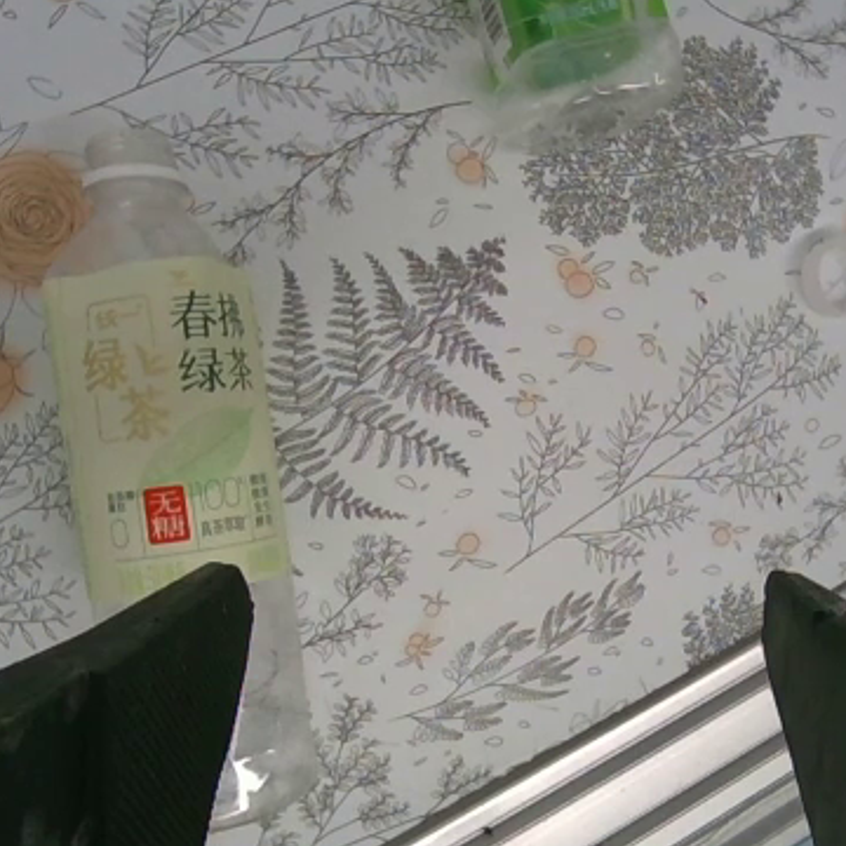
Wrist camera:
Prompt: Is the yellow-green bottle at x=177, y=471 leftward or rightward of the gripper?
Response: left

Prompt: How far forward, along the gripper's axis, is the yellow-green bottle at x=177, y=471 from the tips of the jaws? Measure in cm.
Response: 8.8 cm

